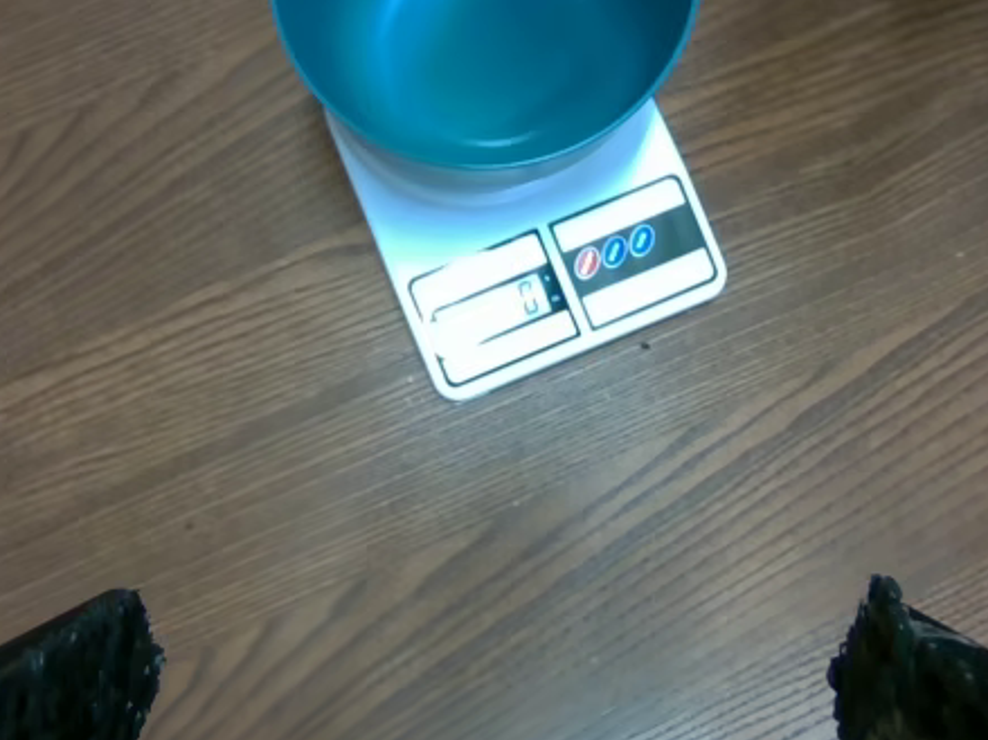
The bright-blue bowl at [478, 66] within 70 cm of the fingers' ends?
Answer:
yes
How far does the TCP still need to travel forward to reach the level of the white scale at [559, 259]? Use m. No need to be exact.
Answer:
about 0.27 m
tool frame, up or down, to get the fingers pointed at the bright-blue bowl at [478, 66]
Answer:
up
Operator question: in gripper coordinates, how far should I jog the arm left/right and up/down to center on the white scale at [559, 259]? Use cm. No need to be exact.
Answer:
right: 2 cm / down: 3 cm
